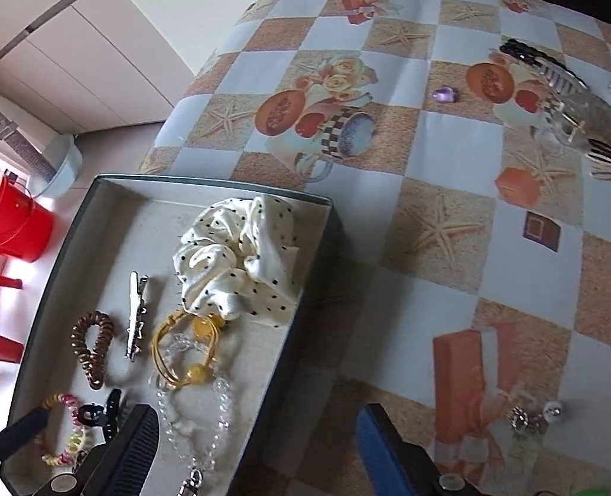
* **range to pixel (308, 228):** 8.3 inches.
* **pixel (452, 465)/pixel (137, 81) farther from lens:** Pixel (137, 81).
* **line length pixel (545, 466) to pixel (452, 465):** 2.3 inches.
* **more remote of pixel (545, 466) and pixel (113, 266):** Pixel (113, 266).
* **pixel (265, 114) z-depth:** 11.6 inches.
